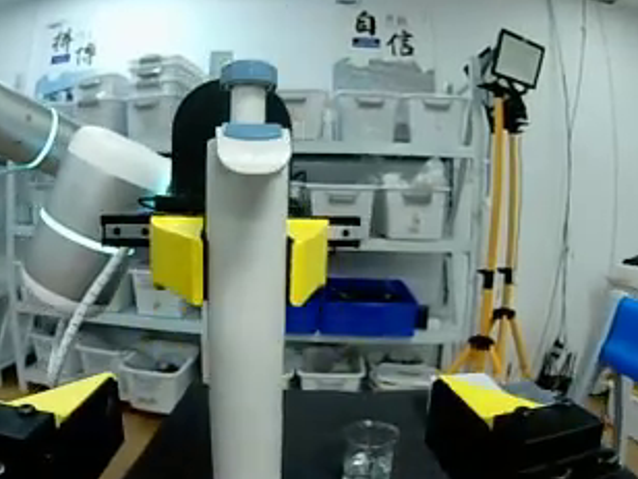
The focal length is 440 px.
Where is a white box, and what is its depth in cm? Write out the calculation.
Location: (367, 115)
Endpoints: (338, 116), (396, 116)
Apparent size = 396 − 338 = 58 px
Actual size ≈ 26.3 cm
Depth = focal length × actual size / apparent size = 440 × 26.3 / 58 = 199.5 cm
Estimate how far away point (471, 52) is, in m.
2.288
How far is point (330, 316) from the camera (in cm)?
183.6
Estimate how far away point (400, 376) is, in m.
1.983
